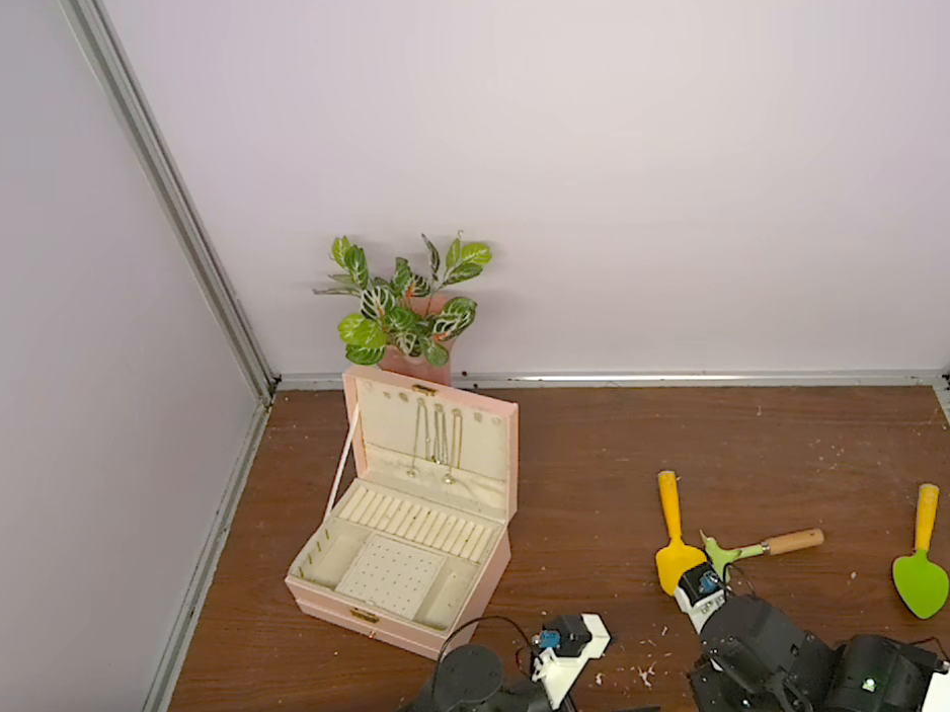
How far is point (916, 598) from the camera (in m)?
0.969
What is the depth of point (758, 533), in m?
1.038
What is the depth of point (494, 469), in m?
0.935
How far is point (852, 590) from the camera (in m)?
0.988
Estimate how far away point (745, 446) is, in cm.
115.4
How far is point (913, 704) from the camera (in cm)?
50.6
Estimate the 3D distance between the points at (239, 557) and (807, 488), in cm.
83.1
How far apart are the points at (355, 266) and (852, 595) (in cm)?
79.2
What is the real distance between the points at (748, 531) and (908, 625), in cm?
23.5
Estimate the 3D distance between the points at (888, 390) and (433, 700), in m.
0.950
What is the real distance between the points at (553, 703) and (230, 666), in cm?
47.7
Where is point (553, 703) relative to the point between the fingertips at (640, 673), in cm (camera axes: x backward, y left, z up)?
5.9, 8.9, -1.1
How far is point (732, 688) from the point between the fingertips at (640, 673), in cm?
12.8
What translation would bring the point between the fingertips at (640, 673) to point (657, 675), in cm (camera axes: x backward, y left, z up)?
-15.2, -3.6, -5.0
